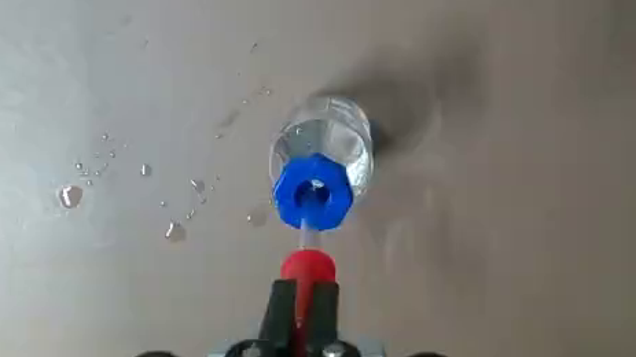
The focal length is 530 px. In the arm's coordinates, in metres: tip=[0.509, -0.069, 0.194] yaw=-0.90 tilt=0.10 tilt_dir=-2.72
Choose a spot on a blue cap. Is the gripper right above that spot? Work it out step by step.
Blue cap: at (312, 188)
Spot straight below the gripper: (323, 201)
Offset right in the image ~ -0.005 m
Offset up in the image ~ 0.004 m
Image right, in the arm's axes = (cos(yaw), sin(yaw)) = (cos(-0.90), sin(-0.90)) = (0.622, -0.783)
Image up, in the arm's axes = (-sin(yaw), cos(yaw)) = (0.783, 0.622)
Move = offset right * image right + offset up * image up = -0.005 * (0.622, -0.783) + 0.004 * (0.783, 0.622) = (0.000, 0.006) m
Goal = tip + move = (0.509, -0.069) + (0.000, 0.006) = (0.509, -0.063) m
Distance to move = sqrt(0.000**2 + 0.006**2) = 0.006 m
Lined up (within 0.02 m)? 0.006 < 0.02, so yes
